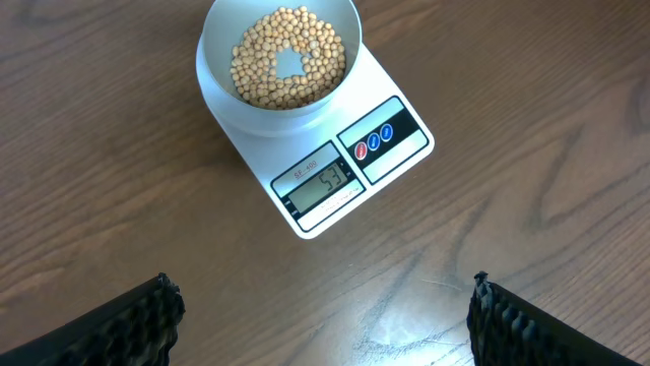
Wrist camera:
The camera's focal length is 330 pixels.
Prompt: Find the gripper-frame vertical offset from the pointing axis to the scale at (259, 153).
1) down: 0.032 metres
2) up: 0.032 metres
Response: 1)

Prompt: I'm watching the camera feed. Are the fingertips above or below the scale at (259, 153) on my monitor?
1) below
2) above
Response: 1)

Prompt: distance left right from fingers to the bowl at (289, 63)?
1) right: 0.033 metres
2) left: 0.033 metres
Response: 2)

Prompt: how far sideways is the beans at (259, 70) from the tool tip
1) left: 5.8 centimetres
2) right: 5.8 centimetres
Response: 1)

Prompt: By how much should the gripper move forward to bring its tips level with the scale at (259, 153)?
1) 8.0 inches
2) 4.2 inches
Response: 1)

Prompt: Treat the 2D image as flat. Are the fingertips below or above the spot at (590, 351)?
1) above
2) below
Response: 1)

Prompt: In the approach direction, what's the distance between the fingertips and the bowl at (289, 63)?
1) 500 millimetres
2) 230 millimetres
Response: 2)

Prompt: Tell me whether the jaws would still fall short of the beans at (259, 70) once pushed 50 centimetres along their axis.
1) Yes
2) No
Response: 2)

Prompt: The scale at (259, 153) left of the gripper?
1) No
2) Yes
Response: 2)

